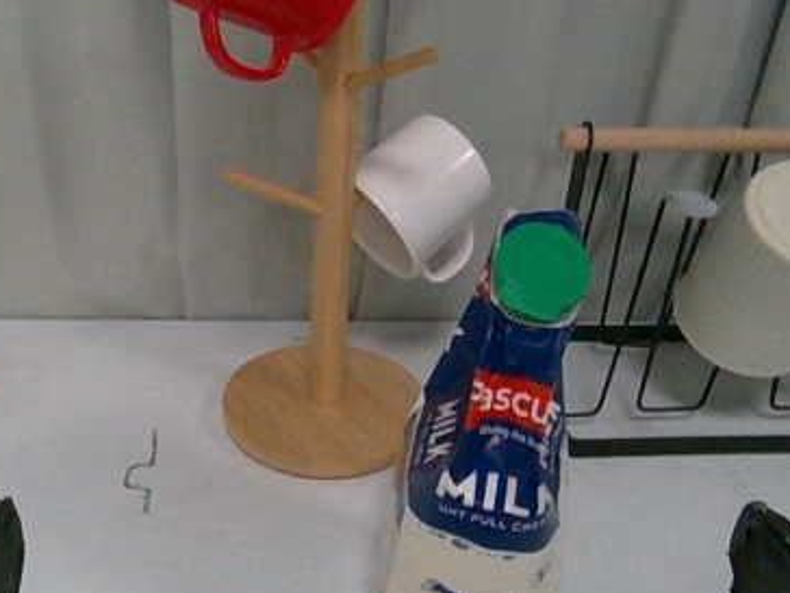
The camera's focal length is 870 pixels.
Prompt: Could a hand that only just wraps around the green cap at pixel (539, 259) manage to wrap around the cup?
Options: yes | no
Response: no

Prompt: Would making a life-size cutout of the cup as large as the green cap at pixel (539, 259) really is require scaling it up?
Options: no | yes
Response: no

